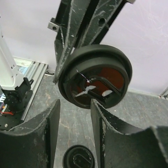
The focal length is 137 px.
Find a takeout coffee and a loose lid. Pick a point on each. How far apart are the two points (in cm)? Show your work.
Takeout coffee: at (78, 158), depth ~ 36.3 cm
Loose lid: at (106, 67), depth ~ 13.6 cm
Difference in the image plane ~ 21.7 cm
Depth difference = 36.3 - 13.6 = 22.7 cm
Total distance = sqrt(difference in the image plane**2 + depth difference**2) = sqrt(21.7**2 + 22.7**2) = 31.4 cm
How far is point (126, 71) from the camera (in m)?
0.146
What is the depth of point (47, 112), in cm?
10.9
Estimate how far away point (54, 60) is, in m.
0.757
